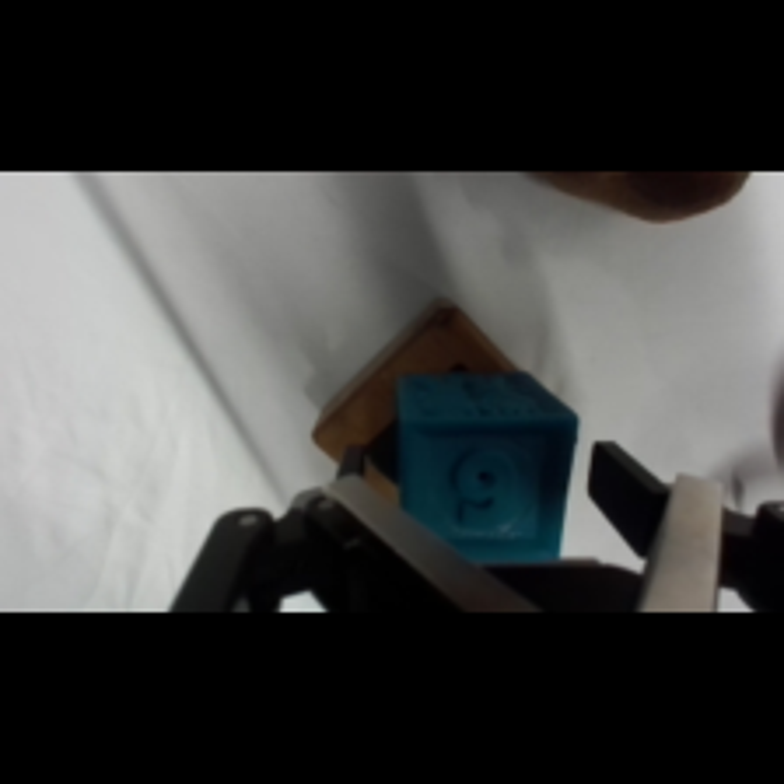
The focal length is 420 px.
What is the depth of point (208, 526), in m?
0.25
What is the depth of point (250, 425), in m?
0.23
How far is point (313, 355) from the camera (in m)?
0.22
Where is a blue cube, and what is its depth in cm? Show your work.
Location: (484, 460)
Edges: (400, 469), (568, 469)
Apparent size = 568 - 400 = 168 px
Physical size: about 5.7 cm
Distance = focal length * physical size / apparent size = 420 * 5.7 / 168 = 14.2 cm
